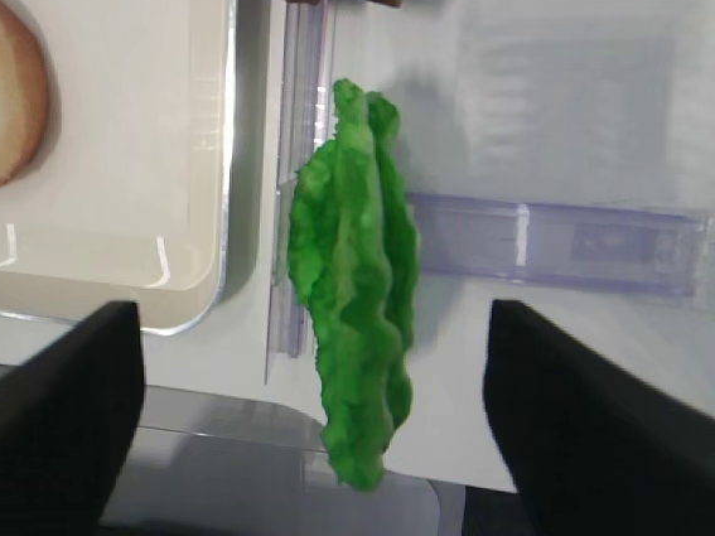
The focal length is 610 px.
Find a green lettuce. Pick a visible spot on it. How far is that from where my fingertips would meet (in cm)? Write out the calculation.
Where the fingertips would meet: pixel (312, 340), depth ≈ 12.2 cm
Green lettuce: pixel (357, 273), depth ≈ 13.4 cm
Ahead = object depth − fingertip depth = 13.4 − 12.2 = 1.2 cm
Right of the fingertips ≈ 1.0 cm
Down from the fingertips ≈ -1.2 cm
Straight-line distance = √(ahead² + right² + down²) = √(1.2² + 1.0² + (-1.2)²) = 2.0 cm
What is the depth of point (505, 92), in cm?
24.2
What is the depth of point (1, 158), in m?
0.256
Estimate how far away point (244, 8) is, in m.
0.248
